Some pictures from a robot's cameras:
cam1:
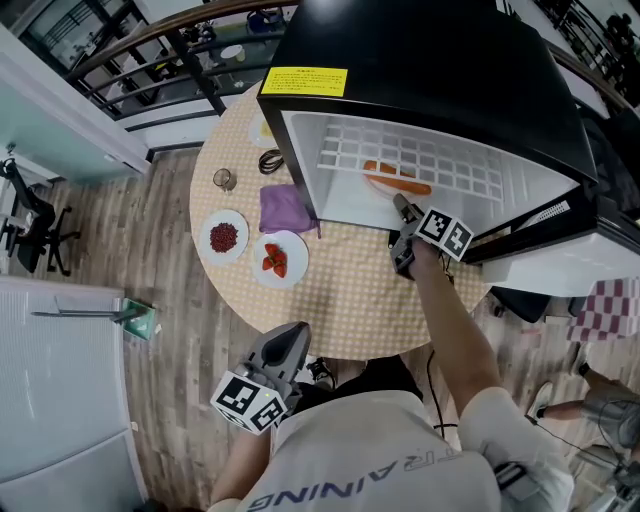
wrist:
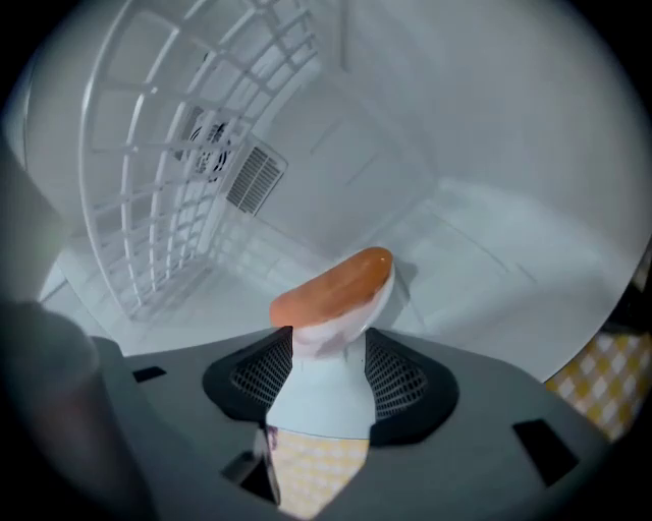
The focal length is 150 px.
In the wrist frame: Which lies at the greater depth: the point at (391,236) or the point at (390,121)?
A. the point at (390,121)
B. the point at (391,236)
B
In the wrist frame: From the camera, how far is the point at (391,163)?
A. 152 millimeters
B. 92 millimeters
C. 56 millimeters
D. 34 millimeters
A
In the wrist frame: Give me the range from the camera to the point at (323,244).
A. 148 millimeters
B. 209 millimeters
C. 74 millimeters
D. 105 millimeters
B
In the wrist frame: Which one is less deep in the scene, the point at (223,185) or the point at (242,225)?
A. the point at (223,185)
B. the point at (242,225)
A
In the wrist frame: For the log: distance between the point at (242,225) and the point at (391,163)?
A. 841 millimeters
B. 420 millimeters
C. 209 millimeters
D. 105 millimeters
C
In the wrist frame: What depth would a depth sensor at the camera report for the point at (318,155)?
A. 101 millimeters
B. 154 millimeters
B
